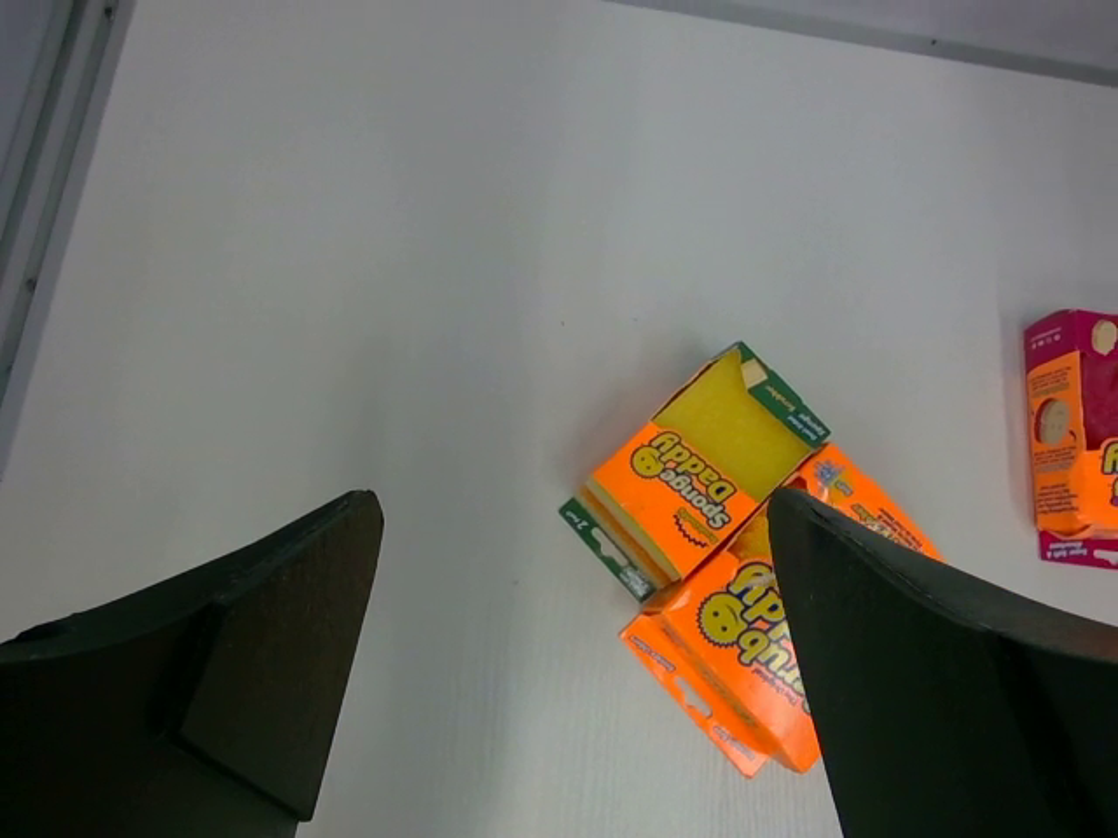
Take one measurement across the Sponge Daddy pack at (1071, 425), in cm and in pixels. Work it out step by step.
Actual size ≈ 15.4 cm
Edges: (1071, 311), (1071, 563)
Apparent size = 563 - 311 = 252 px
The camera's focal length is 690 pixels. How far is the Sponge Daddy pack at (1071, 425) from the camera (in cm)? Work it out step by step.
Depth = focal length · actual size / apparent size = 690 · 15.4 / 252 = 42.2 cm
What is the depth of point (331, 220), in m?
0.409
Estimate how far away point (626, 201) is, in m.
0.437
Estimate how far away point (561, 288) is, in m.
0.416
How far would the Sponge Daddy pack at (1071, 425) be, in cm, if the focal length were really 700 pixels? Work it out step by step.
Depth = focal length · actual size / apparent size = 700 · 15.4 / 252 = 42.8 cm
